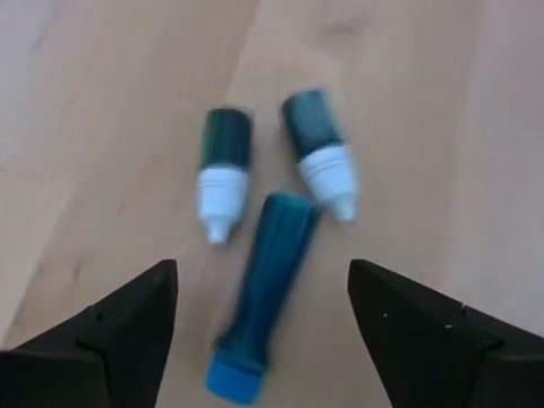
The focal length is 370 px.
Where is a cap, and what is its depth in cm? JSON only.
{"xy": [229, 125], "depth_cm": 13.3}
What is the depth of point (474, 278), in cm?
12.6
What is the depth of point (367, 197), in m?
0.138
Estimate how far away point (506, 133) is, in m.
0.140
